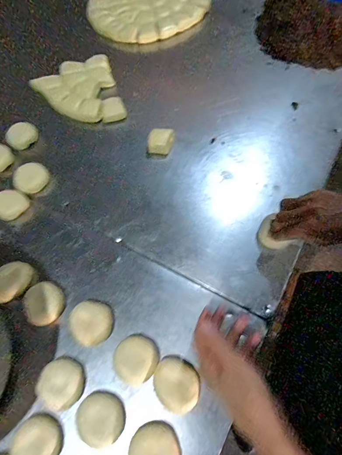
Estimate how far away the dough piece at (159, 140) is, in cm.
56.2
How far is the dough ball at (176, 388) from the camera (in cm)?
39.1
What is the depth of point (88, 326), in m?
0.414
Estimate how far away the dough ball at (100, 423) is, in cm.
37.4
